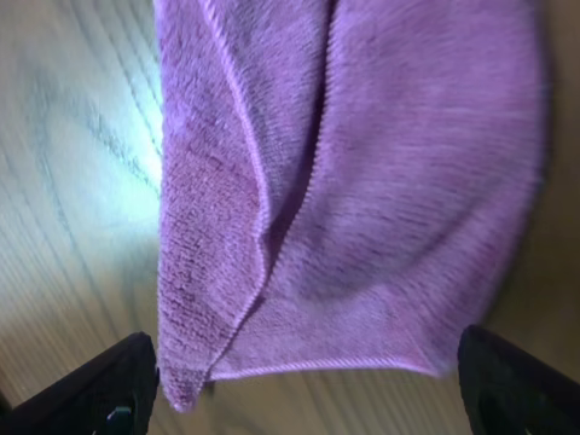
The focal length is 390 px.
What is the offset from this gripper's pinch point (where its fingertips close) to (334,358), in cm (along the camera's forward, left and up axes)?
(9.5, -2.0, -3.4)

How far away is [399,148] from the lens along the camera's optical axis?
0.493ft

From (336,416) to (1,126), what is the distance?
0.754 feet

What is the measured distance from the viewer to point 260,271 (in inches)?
7.04

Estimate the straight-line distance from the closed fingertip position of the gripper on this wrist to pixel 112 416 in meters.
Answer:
0.04

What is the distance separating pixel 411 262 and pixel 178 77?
0.408 ft

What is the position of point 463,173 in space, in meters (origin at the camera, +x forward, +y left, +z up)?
(0.147, -0.066, 0.017)

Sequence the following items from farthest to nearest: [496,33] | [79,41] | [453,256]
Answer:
1. [79,41]
2. [453,256]
3. [496,33]

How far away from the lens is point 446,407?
0.18 meters

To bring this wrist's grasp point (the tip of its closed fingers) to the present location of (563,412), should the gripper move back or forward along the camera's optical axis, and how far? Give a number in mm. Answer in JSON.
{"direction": "back", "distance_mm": 38}

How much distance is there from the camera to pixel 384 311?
0.573 feet

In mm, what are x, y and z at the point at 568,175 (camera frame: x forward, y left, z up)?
(143, -105, 16)

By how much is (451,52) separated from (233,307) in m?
0.14

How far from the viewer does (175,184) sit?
18.0cm

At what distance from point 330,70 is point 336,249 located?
0.07 metres

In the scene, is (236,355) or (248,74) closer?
(248,74)

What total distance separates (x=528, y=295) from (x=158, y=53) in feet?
0.61

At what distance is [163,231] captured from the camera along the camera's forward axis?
0.19 meters

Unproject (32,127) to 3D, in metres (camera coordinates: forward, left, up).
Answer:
(0.201, 0.131, 0.046)

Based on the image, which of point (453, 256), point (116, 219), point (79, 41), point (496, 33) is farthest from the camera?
point (116, 219)

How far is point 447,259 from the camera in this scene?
0.522ft

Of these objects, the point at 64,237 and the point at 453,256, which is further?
the point at 64,237

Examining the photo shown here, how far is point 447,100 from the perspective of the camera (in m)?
0.14

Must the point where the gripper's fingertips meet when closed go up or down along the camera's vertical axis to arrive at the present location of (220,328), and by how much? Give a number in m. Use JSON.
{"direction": "down", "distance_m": 0.021}

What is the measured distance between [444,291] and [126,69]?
171mm

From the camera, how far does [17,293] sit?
23.7cm

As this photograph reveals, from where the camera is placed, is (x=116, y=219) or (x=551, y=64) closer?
(x=551, y=64)
